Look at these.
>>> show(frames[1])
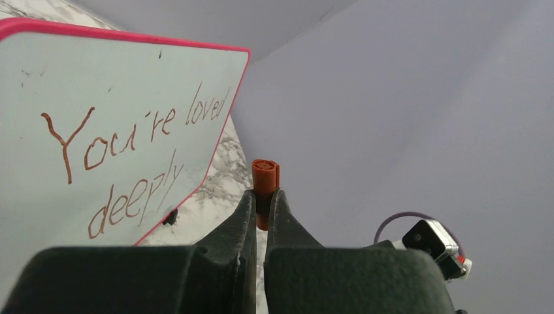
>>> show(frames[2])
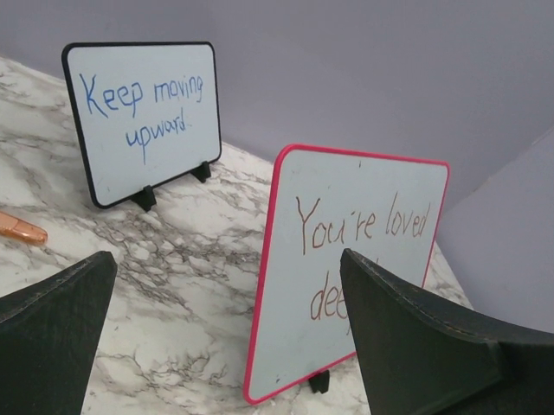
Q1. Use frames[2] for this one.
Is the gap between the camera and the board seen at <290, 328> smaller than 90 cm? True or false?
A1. True

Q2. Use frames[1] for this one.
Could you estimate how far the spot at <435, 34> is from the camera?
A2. 76.1 cm

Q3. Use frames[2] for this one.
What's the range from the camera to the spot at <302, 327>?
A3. 45.4 cm

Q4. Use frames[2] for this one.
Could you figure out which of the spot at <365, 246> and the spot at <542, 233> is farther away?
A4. The spot at <542, 233>

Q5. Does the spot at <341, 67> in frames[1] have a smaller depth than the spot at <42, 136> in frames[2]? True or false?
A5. False

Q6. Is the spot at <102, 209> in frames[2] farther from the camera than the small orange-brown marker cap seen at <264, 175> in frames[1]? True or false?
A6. True

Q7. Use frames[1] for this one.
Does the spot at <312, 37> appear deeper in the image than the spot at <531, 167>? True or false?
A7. True

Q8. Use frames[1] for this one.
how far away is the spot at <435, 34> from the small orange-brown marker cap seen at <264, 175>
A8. 83.8 cm

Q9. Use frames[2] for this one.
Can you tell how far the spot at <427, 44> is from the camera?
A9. 74.7 cm

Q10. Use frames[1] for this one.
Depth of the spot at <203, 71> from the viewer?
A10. 35.4 cm

